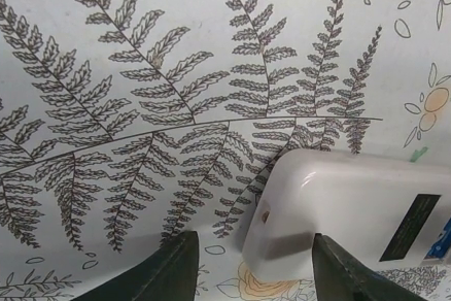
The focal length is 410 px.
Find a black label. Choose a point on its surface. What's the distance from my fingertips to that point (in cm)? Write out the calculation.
Where the fingertips would meet: at (254, 242), depth ≈ 14.9 cm
Black label: at (421, 209), depth ≈ 17.5 cm
Forward = object depth − fingertip depth = 17.5 − 14.9 = 2.6 cm
Right of the fingertips ≈ 7.2 cm
Down from the fingertips ≈ -1.1 cm
Total distance = √(forward² + right² + down²) = √(2.6² + 7.2² + (-1.1)²) = 7.7 cm
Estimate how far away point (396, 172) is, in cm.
15.6
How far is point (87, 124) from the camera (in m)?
0.110
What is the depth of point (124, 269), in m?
0.145
